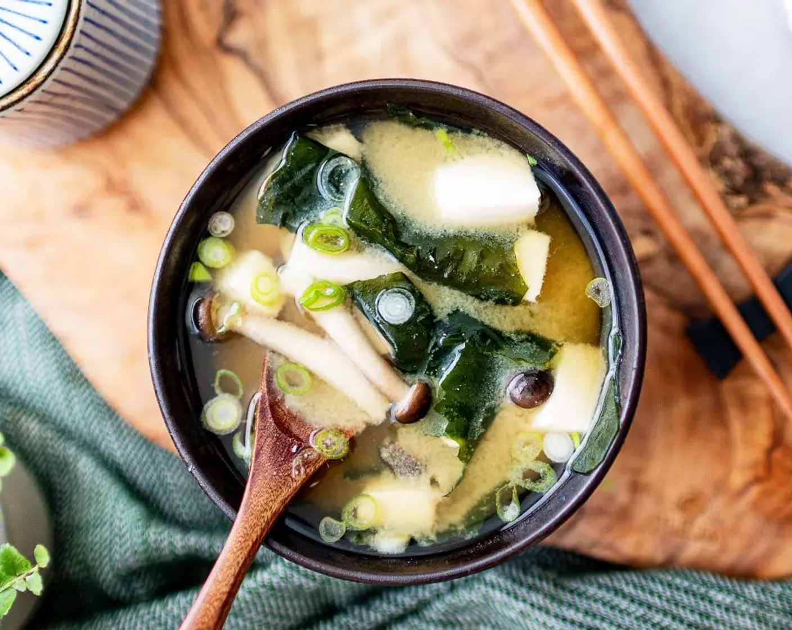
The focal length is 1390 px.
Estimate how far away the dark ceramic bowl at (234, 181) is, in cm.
35.3
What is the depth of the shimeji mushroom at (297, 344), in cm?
37.0
